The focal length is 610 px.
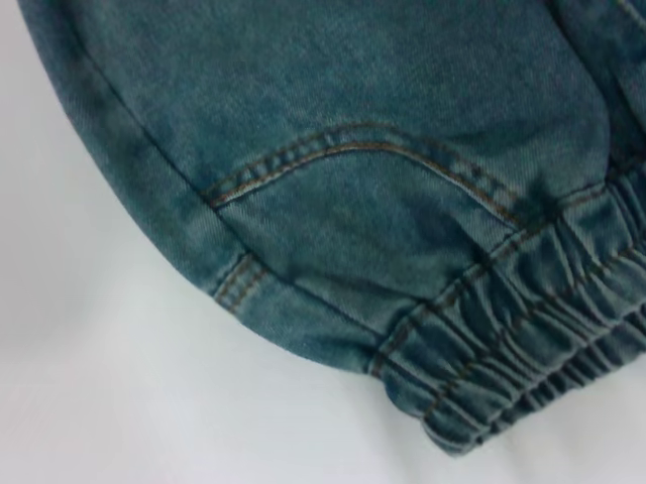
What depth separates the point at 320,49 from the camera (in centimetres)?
23.6

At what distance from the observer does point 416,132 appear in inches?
9.15

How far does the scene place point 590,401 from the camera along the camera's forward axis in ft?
0.738

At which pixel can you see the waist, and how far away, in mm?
(504, 344), 224 mm

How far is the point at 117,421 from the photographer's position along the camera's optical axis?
0.231 meters

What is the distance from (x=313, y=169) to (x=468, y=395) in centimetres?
10.2

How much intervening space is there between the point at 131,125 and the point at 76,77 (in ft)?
0.098

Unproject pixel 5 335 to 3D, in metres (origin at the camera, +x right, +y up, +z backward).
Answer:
(-0.124, -0.035, -0.236)

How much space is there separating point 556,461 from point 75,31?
245mm

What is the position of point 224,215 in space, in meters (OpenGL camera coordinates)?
(-0.040, 0.011, -0.233)

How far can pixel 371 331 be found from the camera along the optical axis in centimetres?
22.8

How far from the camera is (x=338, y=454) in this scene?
0.741 ft

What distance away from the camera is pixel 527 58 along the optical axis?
0.762 feet

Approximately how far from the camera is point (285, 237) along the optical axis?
0.232 metres

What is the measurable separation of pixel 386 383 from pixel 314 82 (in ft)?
0.385
